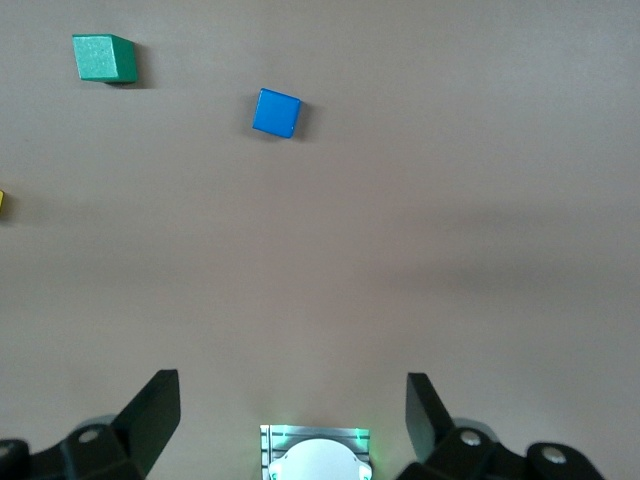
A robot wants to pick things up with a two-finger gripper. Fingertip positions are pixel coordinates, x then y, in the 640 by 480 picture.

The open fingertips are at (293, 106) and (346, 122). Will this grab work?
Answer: No

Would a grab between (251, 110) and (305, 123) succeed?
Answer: Yes

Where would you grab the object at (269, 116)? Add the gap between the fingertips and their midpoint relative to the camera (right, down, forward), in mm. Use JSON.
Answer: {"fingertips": [[252, 106], [306, 122]], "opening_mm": 72, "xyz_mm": [-56, -166, 505]}

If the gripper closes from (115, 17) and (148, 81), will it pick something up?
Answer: No

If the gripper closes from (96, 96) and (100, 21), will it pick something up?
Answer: Yes

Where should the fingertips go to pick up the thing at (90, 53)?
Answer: [[103, 25], [118, 95]]

